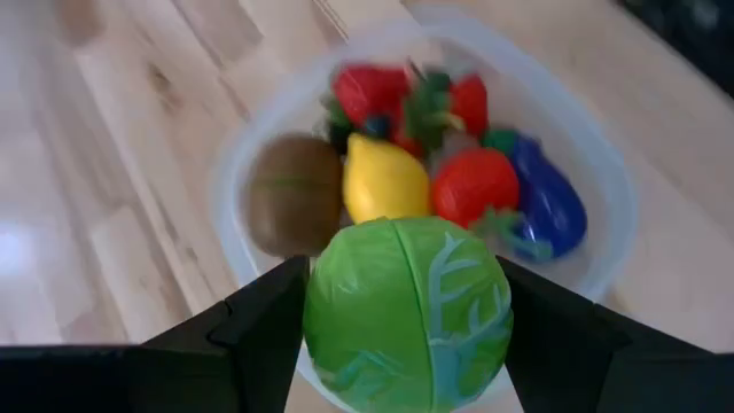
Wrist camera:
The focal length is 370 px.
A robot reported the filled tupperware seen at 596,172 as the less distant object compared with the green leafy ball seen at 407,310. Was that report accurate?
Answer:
no
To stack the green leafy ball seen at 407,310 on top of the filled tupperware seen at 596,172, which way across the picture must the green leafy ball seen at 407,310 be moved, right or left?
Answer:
right
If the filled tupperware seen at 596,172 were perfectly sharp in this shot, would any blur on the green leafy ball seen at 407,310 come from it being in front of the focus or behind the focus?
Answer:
in front of the focus
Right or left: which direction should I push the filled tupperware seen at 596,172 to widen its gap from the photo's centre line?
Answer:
right
